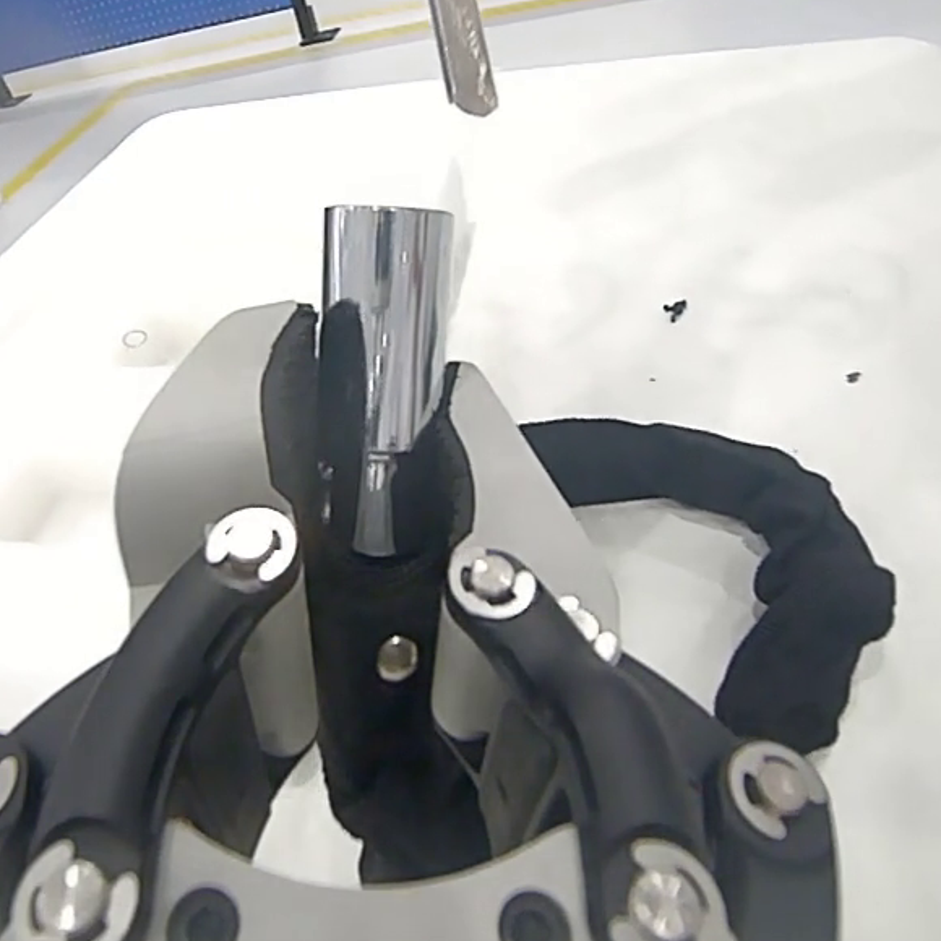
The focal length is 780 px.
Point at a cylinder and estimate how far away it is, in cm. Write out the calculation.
Pixel: (382, 258)
Endpoints: (377, 555), (390, 208)
Apparent span = √((390 − 377)² + (555 − 208)²) = 347 px
Physical span ≈ 4.8 cm
Depth = focal length × physical span ÷ apparent span = 780 × 4.8 ÷ 347 = 10.8 cm
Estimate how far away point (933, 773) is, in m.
0.174
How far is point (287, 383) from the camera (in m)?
0.106
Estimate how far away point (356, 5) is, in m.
3.027
